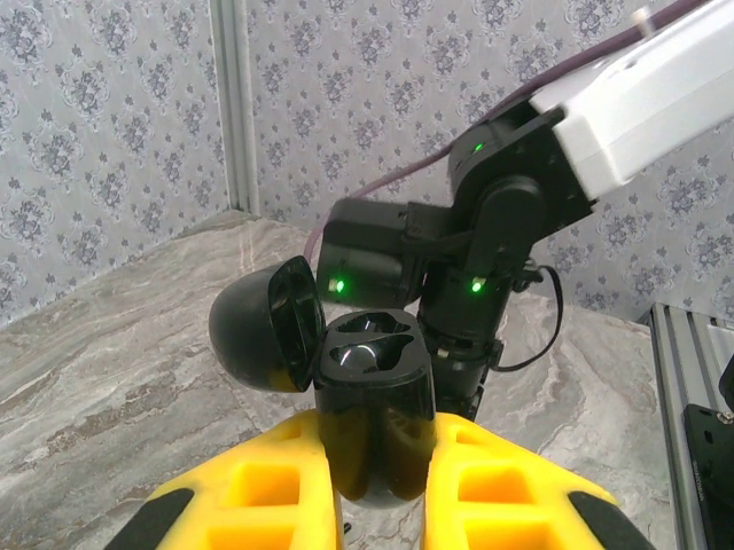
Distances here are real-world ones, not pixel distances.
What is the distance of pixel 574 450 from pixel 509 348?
0.480 feet

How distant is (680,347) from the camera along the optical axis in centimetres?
57.0

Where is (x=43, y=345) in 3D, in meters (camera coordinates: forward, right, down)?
(0.496, -0.368, 0.078)

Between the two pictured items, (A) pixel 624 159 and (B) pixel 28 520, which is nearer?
(A) pixel 624 159

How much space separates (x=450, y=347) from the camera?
29.8cm

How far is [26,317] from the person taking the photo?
0.534m

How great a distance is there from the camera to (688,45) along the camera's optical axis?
0.670 ft

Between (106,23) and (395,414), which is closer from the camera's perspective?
(395,414)

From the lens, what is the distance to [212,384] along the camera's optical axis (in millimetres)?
466

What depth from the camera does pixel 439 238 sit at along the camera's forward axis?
0.265 metres

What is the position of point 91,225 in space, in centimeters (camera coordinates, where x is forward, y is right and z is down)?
(61.2, -38.6, -6.9)

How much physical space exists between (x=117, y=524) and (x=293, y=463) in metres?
0.362

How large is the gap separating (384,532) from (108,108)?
0.607m

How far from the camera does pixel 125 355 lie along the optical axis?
1.611 feet

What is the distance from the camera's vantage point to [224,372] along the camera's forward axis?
48.1 cm

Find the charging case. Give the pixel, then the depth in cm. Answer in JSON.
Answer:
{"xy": [373, 379], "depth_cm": 7.2}

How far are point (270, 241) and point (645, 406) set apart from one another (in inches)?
22.14

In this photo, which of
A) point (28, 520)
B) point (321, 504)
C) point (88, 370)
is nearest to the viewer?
point (321, 504)
